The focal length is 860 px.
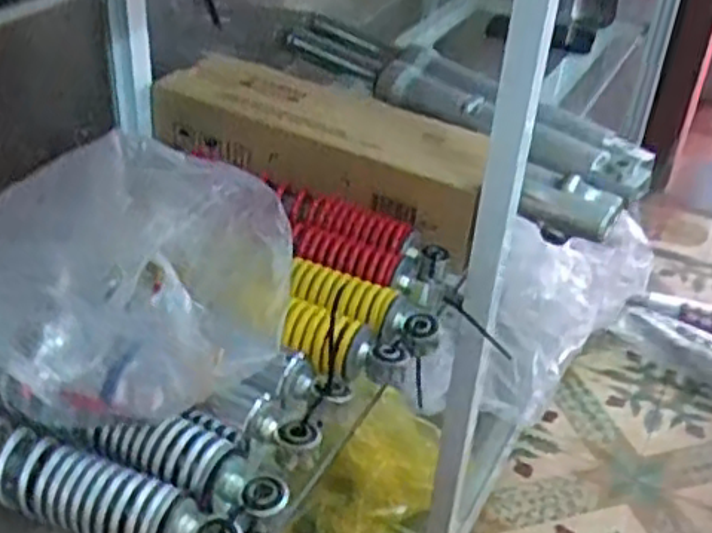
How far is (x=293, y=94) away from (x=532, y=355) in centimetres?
54.4

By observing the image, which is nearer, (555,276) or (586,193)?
(586,193)

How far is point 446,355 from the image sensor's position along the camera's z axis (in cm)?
97.7

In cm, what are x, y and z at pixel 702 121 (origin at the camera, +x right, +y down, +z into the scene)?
(78.1, -32.8, 195.8)

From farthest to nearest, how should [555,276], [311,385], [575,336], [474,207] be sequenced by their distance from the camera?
[575,336], [555,276], [474,207], [311,385]

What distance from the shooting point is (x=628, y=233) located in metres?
1.279

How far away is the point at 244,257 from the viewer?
0.586 meters

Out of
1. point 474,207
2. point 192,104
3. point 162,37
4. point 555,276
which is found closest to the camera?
point 474,207

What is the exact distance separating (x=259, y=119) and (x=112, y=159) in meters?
0.198

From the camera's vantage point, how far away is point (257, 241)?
583 mm

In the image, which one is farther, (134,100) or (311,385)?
(134,100)

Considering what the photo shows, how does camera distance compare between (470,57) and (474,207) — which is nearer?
(474,207)

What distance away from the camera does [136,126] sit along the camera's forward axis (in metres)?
0.790

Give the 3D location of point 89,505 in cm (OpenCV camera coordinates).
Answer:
(-14.6, 13.2, 46.5)

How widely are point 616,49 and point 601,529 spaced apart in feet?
2.086

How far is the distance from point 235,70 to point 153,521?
45.4cm

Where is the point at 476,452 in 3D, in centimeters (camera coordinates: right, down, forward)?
(14.0, 21.6, 99.7)

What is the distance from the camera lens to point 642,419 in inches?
47.99

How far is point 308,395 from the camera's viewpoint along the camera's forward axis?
1.822ft

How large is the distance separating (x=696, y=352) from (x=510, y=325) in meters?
0.367

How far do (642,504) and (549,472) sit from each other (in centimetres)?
12.0

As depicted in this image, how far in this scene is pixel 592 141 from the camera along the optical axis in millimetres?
813

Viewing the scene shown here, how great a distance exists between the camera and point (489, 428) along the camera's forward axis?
1.029 meters
